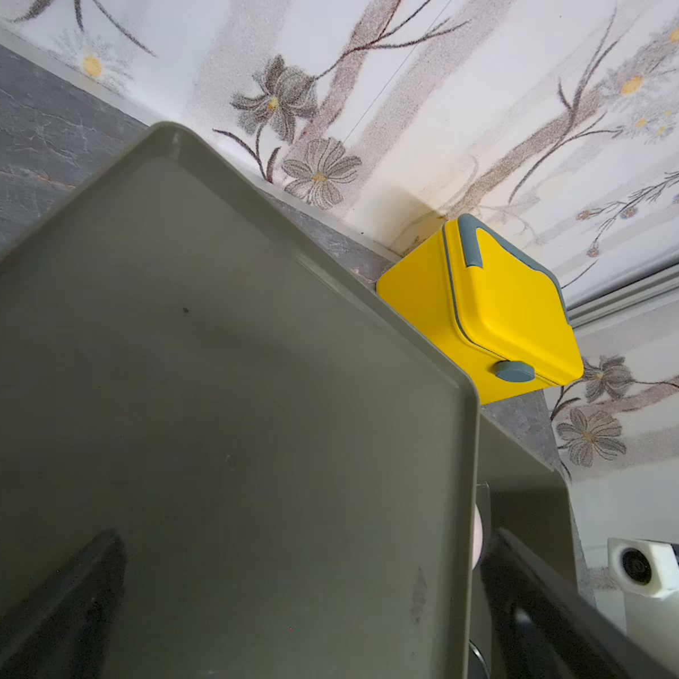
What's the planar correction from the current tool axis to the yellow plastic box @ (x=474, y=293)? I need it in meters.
0.181m to the right; 0.053m down.
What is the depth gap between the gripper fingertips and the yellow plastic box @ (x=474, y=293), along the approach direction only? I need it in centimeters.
30.7cm.
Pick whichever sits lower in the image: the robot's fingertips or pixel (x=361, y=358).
The robot's fingertips.
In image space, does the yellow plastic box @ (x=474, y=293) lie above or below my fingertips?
Above.
